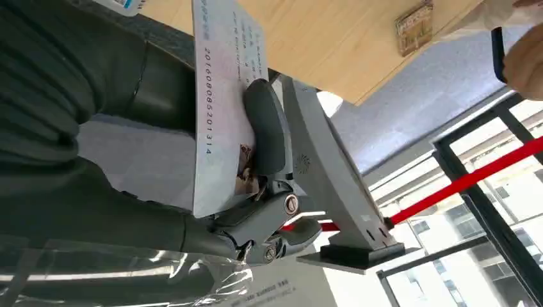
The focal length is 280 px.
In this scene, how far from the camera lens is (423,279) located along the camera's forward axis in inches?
120.67

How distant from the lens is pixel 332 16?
36.9cm

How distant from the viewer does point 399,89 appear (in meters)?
2.03

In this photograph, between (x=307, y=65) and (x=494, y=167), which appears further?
(x=494, y=167)

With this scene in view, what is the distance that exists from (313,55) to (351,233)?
2.771ft

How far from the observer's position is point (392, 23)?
16.16 inches

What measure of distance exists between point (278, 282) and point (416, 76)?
2.27 meters

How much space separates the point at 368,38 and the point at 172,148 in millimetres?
1566

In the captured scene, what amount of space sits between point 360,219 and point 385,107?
1362 mm

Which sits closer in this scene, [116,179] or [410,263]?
[116,179]

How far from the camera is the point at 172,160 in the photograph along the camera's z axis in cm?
188.1

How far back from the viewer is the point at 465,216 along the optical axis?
9.374 feet

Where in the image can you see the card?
[224, 109]

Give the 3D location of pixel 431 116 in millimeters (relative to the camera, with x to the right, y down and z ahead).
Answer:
(1505, -366, 2589)

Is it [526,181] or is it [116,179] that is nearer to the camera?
[116,179]

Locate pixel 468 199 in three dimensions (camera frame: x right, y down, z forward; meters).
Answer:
(1.942, 0.439, 2.711)

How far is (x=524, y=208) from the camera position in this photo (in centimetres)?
257.7

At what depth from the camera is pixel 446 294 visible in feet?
9.45
